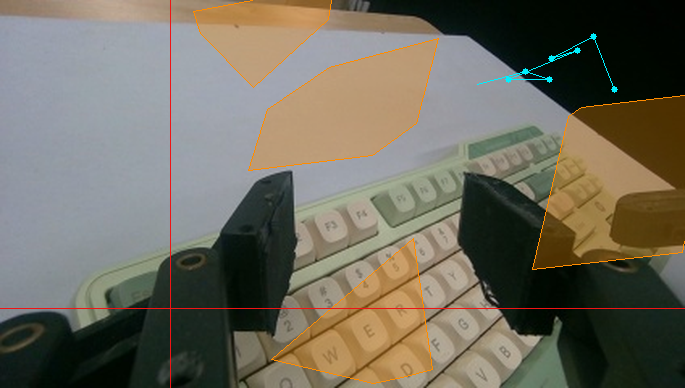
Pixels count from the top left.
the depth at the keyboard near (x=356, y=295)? It's roughly 5.6 inches from the lens.
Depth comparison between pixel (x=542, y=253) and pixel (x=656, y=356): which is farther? Pixel (x=542, y=253) lies farther out.
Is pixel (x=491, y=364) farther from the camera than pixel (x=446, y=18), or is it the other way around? Pixel (x=446, y=18) lies farther out.
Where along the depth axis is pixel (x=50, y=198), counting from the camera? Around 6.4 inches.
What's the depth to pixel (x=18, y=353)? Somewhere near 2.0 inches.
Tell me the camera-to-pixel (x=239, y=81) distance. About 10.8 inches from the camera.
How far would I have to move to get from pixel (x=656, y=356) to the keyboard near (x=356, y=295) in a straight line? I'd say 4.1 inches.
